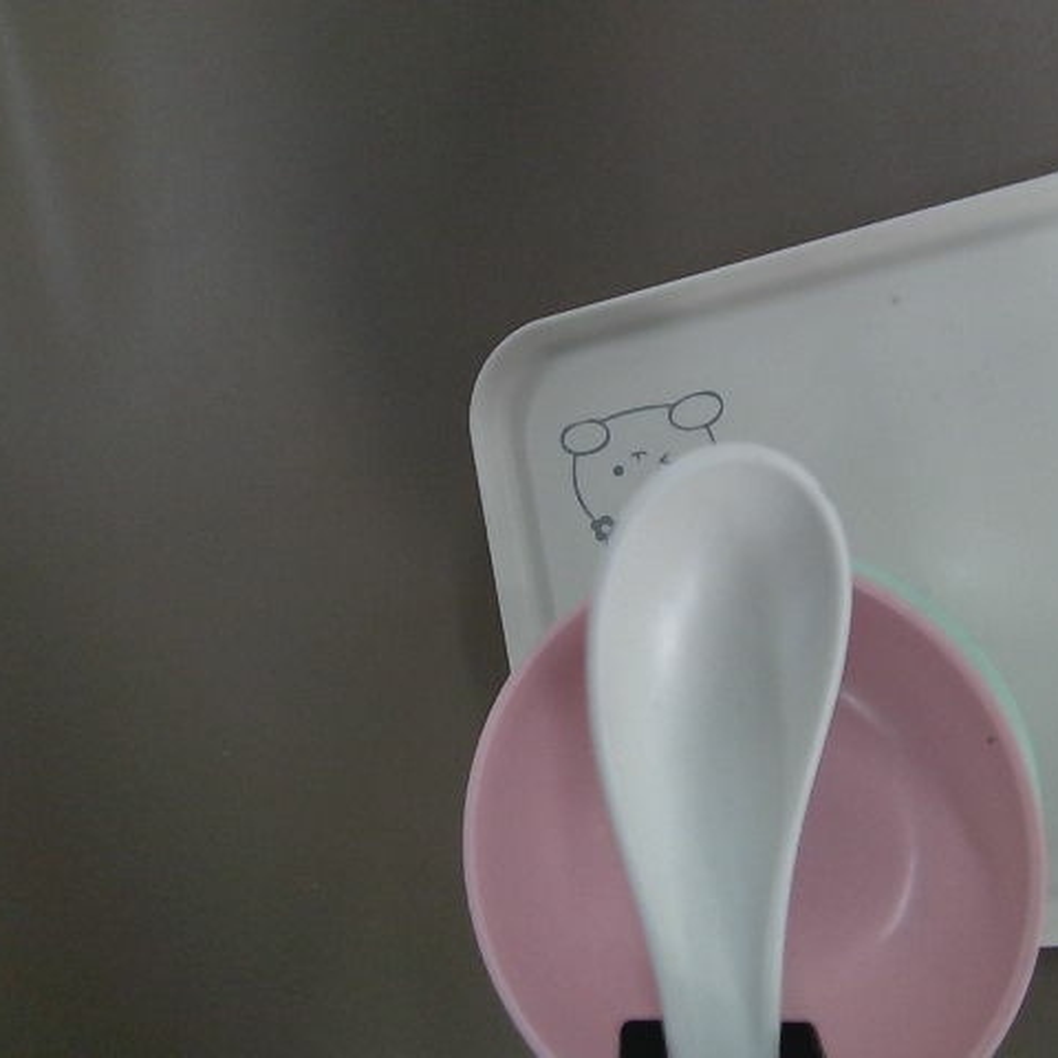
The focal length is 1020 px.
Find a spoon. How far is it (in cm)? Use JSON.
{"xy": [719, 618], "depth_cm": 18.1}
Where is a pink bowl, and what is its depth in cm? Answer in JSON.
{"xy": [920, 869], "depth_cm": 26.2}
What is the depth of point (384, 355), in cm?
38.7
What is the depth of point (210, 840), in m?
0.41
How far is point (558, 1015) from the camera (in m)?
0.26
